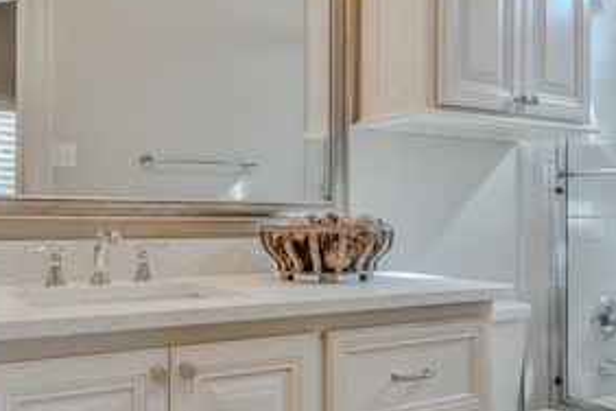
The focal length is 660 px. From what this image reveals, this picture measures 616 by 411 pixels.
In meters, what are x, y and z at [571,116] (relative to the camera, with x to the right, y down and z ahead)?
(0.77, -0.26, 2.02)

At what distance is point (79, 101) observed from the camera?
1542mm

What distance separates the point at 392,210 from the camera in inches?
80.4

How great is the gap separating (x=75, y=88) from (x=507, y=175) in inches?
59.2

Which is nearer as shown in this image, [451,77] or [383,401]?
[383,401]

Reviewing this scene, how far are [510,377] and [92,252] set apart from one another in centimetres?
138

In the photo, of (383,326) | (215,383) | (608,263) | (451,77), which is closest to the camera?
(215,383)

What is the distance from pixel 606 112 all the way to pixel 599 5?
423 millimetres

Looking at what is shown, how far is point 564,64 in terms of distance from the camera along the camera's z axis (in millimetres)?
2000

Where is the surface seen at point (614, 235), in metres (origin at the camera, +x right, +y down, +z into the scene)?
(1.20, 0.11, 2.71)

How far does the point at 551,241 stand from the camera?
2.52 metres

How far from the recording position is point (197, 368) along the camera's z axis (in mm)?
1124

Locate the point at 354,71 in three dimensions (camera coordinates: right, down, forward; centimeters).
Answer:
(13, -40, 195)

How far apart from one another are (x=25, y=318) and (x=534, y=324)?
1.97 meters

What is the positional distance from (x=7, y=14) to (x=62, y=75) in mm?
179

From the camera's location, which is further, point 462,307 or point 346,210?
point 346,210

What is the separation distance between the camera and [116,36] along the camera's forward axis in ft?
5.23

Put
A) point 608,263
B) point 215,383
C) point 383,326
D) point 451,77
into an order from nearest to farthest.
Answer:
point 215,383
point 383,326
point 451,77
point 608,263

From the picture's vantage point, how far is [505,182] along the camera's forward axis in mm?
2346

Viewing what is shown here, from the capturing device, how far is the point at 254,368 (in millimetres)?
1186

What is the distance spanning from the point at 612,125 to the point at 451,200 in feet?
3.11

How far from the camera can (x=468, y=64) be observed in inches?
71.2

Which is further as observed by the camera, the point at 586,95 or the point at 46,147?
the point at 586,95
